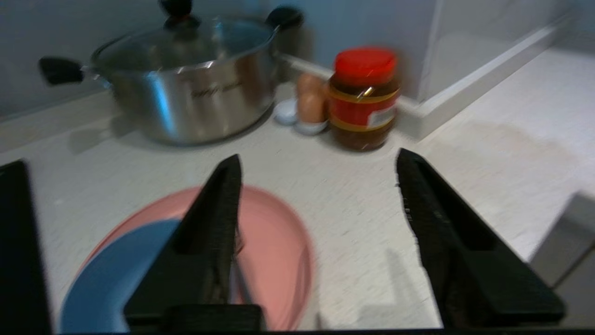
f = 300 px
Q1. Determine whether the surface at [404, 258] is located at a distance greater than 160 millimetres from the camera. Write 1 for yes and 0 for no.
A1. 1

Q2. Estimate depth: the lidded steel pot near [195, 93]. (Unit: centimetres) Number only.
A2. 37.0

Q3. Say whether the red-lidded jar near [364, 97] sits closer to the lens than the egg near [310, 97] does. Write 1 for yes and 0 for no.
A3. 1

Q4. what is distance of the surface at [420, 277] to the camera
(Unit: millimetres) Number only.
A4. 257

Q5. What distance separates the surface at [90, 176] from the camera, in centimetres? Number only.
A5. 40.9

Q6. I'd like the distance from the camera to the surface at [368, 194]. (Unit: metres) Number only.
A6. 0.332

